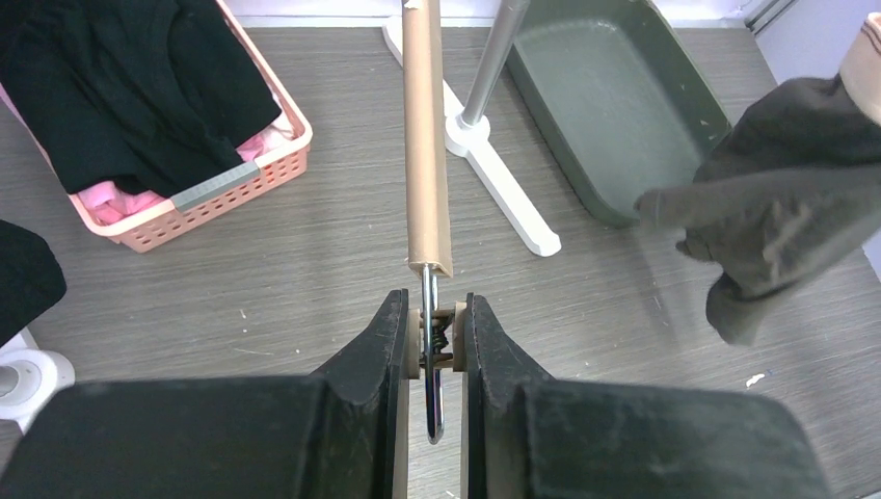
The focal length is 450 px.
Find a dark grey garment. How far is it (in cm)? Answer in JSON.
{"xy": [778, 207], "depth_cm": 32.7}
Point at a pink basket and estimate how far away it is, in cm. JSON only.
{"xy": [166, 220], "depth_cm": 42.0}
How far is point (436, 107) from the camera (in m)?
0.15
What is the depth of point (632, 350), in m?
0.53
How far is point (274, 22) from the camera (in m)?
0.58
